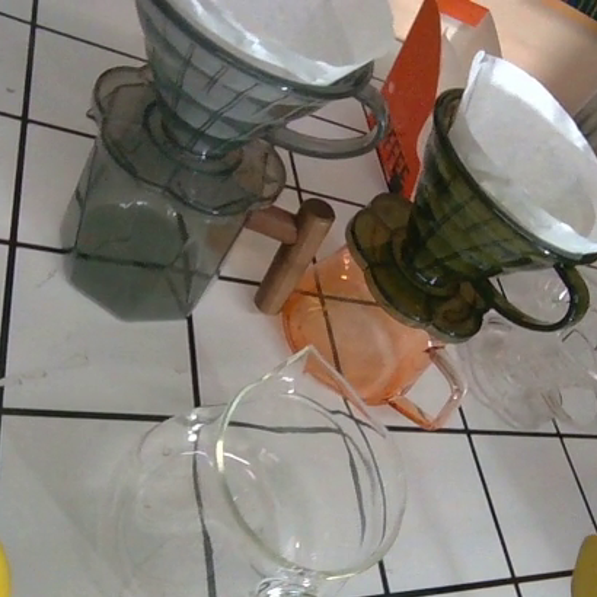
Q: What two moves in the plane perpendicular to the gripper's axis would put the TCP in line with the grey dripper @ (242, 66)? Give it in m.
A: Left 0.016 m / up 0.073 m.
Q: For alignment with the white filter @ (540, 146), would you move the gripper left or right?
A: Right.
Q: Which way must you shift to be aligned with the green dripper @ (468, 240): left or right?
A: Right.
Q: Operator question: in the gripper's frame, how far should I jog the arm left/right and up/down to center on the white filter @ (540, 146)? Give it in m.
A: Right 0.126 m / up 0.038 m.
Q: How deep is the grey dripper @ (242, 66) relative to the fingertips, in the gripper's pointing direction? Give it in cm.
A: 14.4 cm.
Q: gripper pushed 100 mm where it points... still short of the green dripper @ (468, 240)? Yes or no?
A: Yes.
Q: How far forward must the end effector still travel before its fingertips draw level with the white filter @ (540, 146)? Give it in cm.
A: 23.4 cm.
